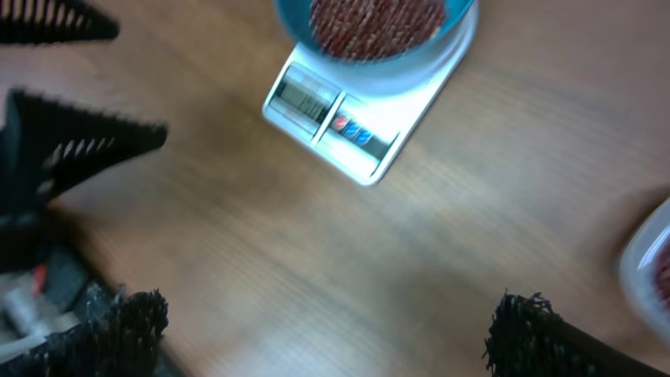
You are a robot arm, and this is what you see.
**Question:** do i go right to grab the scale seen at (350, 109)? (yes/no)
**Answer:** yes

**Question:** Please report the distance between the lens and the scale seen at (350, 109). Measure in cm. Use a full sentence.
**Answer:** The scene depth at the scale seen at (350, 109) is 34.1 centimeters.

